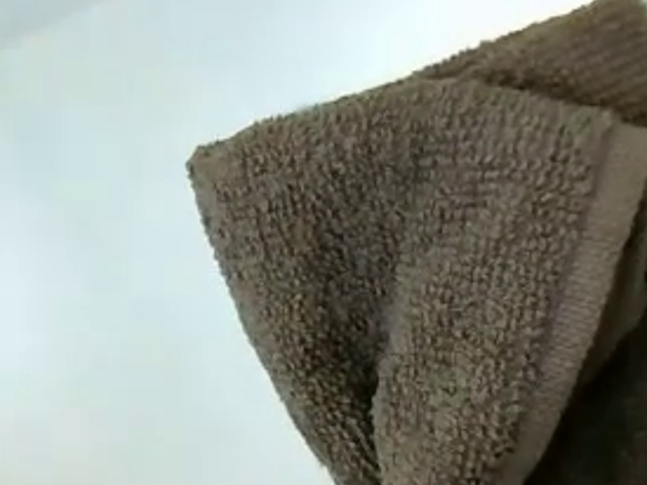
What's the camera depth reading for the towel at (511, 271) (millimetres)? 112 mm.
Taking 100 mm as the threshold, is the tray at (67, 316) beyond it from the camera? Yes.
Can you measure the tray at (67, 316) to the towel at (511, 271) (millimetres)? 118 mm.
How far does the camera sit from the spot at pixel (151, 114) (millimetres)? 172 mm.
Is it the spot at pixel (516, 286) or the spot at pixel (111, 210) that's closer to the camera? The spot at pixel (516, 286).
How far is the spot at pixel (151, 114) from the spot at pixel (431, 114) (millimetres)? 72 mm.
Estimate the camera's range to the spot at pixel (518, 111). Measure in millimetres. 116 mm.
